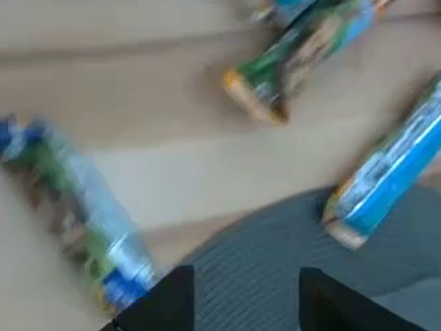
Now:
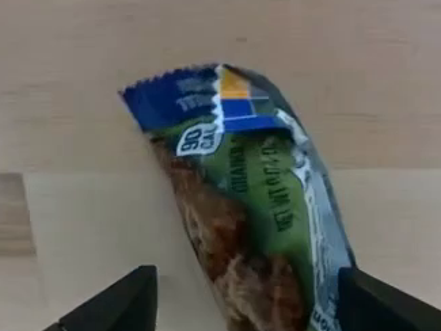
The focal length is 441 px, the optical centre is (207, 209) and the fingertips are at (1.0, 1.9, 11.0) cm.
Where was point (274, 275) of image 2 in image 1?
[63, 199]
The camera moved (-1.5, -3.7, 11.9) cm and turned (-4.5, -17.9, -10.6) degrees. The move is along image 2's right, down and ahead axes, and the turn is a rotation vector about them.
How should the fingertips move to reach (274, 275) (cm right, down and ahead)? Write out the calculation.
Same point in image 1: (63, 199)
Lens distortion: small
Without the rotation = (63, 199) rotated by (4.5, 17.9, 10.6) degrees = (212, 153)
Shift in y = 153 - 275 = -122 px
Pixels from centre = 153 - 209 = -56 px
Depth = (focal length * move down - pixels from centre * move ahead) / shift = (441 * (-3.7) - (-56) * 11.9) / (-122) = (-1631.7 - (-666.4)) / (-122) = -965.3 / (-122) = 7.9 cm
Right of the camera = (x - centre x) * depth / focal length = (274 - 207) * 7.9 / 441 = 1.2 cm
Down from the camera = (y - centre y) * depth / focal length = (275 - 209) * 7.9 / 441 = 1.2 cm
Offset = (right, down, depth) - fingertips = (1.2, 1.2, 7.9) - (1.0, 1.9, 11.0) = (0.2, -0.7, -3.1) cm
Would closing now pinch that exact spot? maybe
